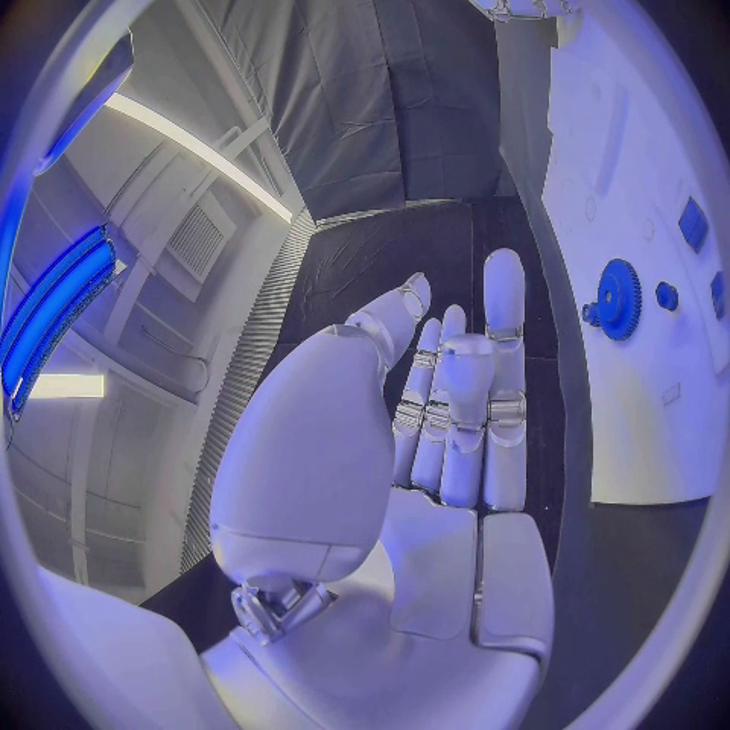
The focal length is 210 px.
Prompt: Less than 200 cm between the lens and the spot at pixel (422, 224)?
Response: Yes.

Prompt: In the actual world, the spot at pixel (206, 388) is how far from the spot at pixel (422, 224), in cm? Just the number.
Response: 160

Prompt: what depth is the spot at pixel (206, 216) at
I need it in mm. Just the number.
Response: 1318

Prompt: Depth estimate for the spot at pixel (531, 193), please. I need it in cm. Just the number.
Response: 27

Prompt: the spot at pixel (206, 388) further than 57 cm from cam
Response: Yes.

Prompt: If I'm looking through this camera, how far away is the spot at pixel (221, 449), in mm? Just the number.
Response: 945

